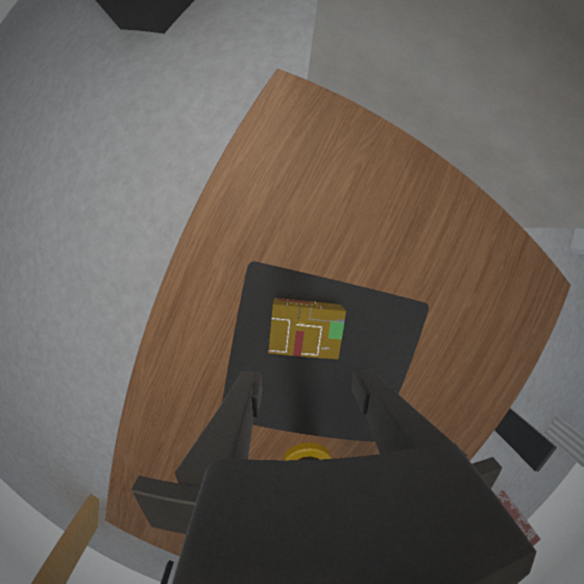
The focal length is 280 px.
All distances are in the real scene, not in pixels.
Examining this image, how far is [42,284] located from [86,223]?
56.6 cm

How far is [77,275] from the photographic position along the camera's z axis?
1.29 m

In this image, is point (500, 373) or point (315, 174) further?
point (500, 373)

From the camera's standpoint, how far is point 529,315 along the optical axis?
0.42 metres

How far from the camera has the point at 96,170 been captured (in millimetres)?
1194

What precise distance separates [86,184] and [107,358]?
1027 millimetres

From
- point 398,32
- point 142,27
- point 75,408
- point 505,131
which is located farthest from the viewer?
point 75,408

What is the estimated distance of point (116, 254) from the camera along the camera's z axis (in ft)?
4.21

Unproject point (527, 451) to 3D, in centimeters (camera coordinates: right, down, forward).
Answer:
(137.5, 93.0, 102.8)

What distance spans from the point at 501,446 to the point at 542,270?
2121mm

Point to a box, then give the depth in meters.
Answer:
(307, 329), 0.373 meters

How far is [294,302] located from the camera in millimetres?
389

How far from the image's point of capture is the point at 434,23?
0.784 ft

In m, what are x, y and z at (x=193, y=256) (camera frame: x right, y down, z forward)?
(-0.147, -0.054, 0.397)

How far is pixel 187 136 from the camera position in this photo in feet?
3.89

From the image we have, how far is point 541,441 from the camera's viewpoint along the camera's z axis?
968 mm

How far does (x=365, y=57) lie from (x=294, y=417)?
27.44 inches

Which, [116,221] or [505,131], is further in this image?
[116,221]
